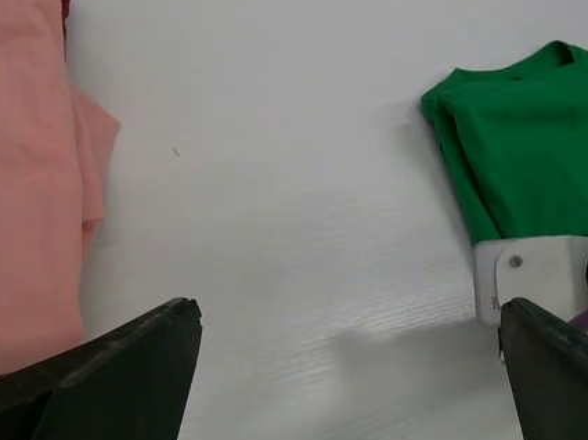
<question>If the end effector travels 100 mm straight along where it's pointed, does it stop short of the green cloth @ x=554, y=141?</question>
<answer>yes</answer>
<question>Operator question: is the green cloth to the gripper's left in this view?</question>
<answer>no</answer>
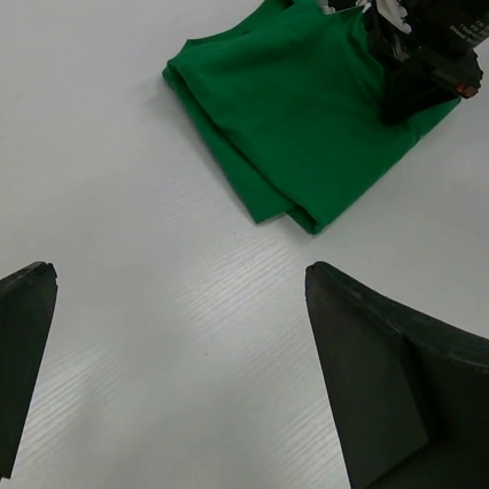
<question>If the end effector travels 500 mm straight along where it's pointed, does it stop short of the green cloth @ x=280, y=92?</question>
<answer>no</answer>
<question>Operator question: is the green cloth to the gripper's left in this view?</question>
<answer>no</answer>
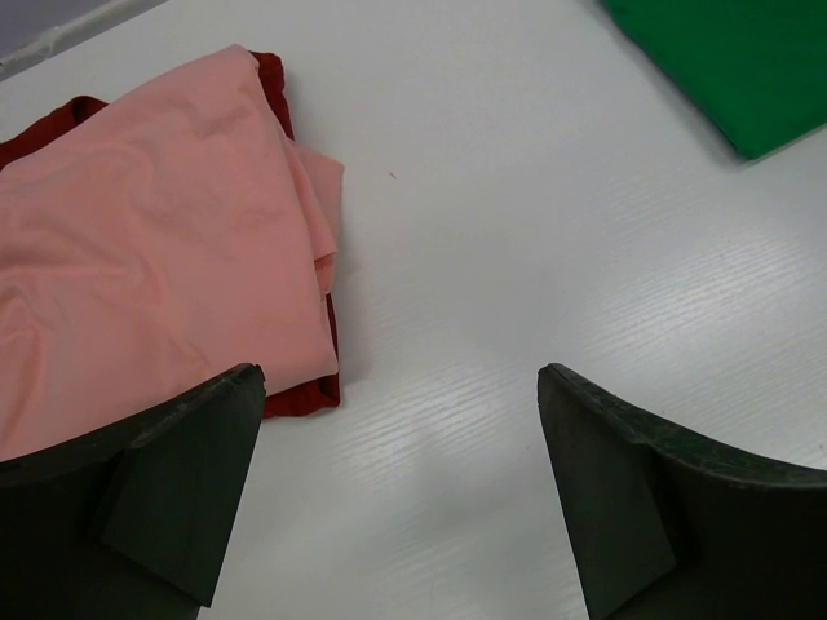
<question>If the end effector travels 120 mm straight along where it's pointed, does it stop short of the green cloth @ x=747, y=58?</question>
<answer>yes</answer>
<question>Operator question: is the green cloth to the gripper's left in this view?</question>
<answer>no</answer>
